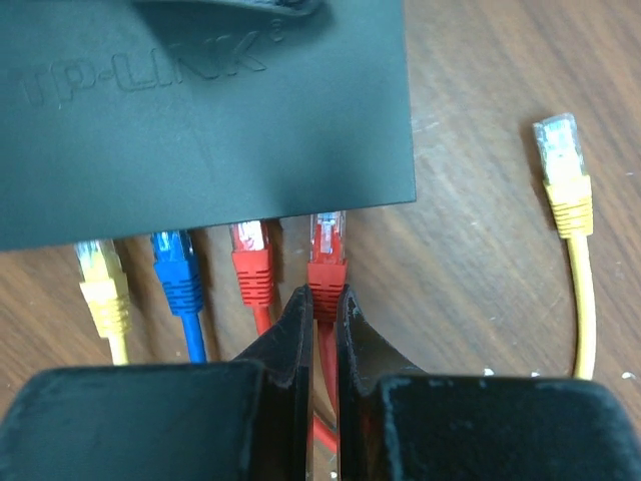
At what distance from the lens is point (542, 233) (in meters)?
0.149

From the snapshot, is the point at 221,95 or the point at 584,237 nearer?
the point at 221,95

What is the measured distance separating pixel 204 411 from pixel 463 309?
0.469 feet

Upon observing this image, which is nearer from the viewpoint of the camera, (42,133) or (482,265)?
(42,133)

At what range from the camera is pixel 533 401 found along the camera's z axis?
3.2 cm

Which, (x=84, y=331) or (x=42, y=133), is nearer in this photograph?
(x=42, y=133)

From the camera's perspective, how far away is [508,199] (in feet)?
0.479

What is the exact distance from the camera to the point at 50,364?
0.173 meters

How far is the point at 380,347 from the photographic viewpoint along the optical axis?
0.286 feet

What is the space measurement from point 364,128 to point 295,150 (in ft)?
0.069

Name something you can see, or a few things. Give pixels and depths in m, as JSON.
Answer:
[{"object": "switch", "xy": [200, 110], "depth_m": 0.115}, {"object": "red plug", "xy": [328, 263], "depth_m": 0.134}]

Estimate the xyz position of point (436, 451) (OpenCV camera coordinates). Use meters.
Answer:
(0.008, 0.016, 0.030)

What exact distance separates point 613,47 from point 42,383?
0.173m

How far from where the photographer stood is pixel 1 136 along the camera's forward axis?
118 millimetres

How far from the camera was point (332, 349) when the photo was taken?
0.485 feet

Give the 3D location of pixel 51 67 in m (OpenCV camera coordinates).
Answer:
(-0.080, -0.052, 0.112)

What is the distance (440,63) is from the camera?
13.4 centimetres

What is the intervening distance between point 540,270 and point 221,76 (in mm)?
134
